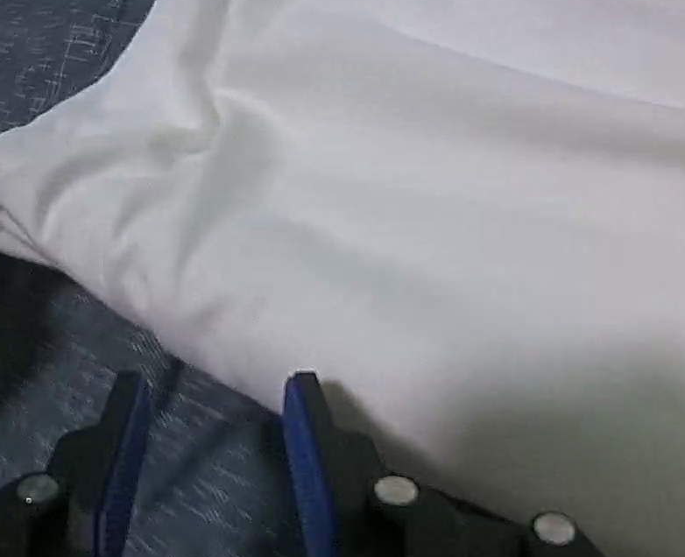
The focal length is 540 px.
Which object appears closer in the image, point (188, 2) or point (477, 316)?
point (477, 316)

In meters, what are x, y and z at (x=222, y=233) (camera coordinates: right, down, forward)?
(-0.035, -0.013, 0.156)

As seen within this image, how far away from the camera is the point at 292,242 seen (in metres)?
0.153

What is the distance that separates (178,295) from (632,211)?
13.3 cm

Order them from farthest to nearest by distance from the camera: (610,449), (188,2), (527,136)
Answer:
(188,2)
(527,136)
(610,449)

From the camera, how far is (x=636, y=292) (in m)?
0.132

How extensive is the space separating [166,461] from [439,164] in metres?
0.129

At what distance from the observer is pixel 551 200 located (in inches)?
5.74

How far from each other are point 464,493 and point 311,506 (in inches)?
2.41

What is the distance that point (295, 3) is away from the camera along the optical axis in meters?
0.175

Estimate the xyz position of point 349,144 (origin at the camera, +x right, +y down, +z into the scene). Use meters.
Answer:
(0.003, -0.040, 0.163)

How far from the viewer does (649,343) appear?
127 mm

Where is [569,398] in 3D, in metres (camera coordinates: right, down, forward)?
(0.059, 0.030, 0.128)

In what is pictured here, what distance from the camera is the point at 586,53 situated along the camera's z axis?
151mm

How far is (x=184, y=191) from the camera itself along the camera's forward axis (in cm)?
16.0

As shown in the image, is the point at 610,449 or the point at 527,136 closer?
the point at 610,449

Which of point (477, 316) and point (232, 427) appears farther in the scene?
point (232, 427)

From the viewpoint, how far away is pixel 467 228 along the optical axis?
0.490 feet

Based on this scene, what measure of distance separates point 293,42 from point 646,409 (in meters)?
0.153

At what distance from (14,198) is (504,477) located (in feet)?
0.574

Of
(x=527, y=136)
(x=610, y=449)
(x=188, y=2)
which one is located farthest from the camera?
(x=188, y=2)

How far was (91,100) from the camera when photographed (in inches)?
7.07

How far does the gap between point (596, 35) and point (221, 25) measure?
13.1 centimetres
